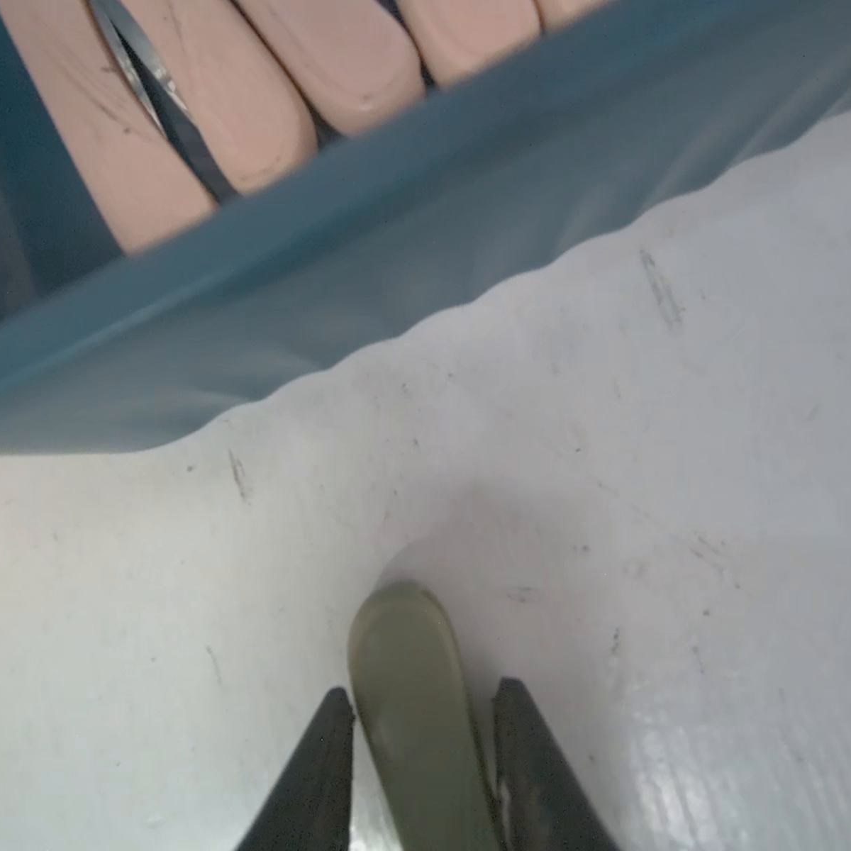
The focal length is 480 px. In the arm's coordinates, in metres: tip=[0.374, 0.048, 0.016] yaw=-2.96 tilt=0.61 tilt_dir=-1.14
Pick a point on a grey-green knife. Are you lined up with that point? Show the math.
Grey-green knife: pixel (404, 633)
Where the gripper would land if lowered straight down: (397, 711)
Gap right in the picture ~ 0.002 m
Gap up in the picture ~ 0.015 m
Picture right, in the arm's axes = (cos(yaw), sin(yaw)) = (cos(-2.96), sin(-2.96)) = (-0.984, -0.181)
Picture up, in the arm's axes = (-sin(yaw), cos(yaw)) = (0.181, -0.984)
Move = gap right * picture right + gap up * picture up = 0.002 * (-0.984, -0.181) + 0.015 * (0.181, -0.984) = (0.001, -0.015) m
Goal = tip + move = (0.374, 0.048) + (0.001, -0.015) = (0.375, 0.033) m
Length of the move = sqrt(0.001**2 + (-0.015)**2) = 0.015 m
Lined up (within 0.02 m)? 0.015 < 0.02, so yes
